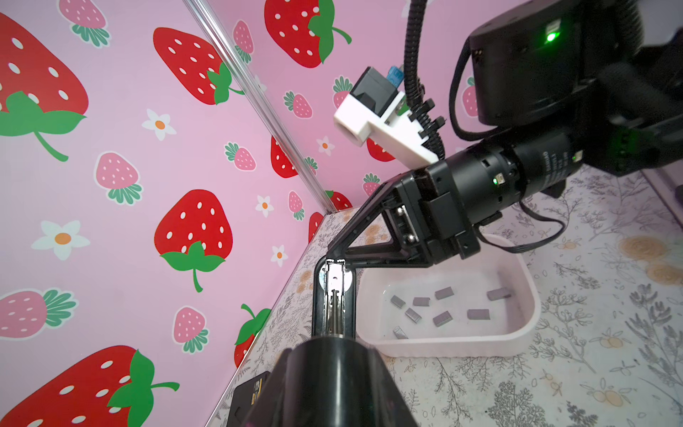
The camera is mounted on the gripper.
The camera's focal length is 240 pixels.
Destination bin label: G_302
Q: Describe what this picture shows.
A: A black robotic arm reaches over a table with a pale tray of small grey pieces, beside a pink backdrop printed with strawberries.
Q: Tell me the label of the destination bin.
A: The destination bin label is G_302.
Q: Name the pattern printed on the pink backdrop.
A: Strawberries and white flowers
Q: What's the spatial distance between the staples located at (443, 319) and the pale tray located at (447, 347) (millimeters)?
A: About 75 mm.
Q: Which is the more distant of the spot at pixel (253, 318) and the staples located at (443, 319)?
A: The spot at pixel (253, 318).
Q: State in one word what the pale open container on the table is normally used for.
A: Storage
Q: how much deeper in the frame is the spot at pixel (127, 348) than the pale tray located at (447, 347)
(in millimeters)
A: About 141 mm.
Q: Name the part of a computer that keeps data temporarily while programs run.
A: RAM (random-access memory)
